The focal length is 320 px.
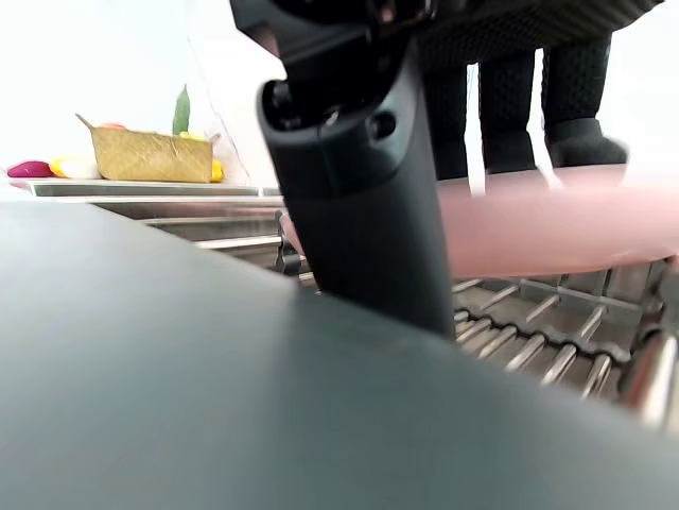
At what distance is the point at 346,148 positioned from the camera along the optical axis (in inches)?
1.96

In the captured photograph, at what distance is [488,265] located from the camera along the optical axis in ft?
0.337

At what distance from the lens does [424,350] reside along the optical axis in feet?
0.197

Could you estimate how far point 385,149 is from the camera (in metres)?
0.050

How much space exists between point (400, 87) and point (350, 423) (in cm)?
4.7

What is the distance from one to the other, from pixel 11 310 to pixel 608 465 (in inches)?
4.37

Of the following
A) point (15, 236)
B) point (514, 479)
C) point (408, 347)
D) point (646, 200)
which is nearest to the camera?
point (514, 479)

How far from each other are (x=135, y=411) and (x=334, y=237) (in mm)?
42

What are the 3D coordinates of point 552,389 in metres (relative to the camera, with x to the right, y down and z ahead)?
(0.033, 0.021, 0.052)

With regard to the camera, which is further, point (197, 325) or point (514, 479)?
point (197, 325)

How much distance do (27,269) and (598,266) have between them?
178 mm

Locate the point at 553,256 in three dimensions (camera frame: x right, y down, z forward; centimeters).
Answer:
(6.3, -0.1, 9.8)

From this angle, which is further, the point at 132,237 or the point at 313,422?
the point at 132,237

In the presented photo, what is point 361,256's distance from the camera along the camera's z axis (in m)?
0.064

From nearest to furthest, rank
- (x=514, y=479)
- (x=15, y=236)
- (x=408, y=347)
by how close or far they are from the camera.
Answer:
1. (x=514, y=479)
2. (x=408, y=347)
3. (x=15, y=236)

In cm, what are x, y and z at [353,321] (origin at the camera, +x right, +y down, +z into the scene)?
(0.1, 1.3, 6.7)

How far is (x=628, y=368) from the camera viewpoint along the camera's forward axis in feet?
0.337

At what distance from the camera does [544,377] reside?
163 millimetres

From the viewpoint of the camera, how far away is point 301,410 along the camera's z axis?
0.046 m

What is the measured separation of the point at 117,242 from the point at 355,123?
13.0cm

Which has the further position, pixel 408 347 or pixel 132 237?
pixel 132 237

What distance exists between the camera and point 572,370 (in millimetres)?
206
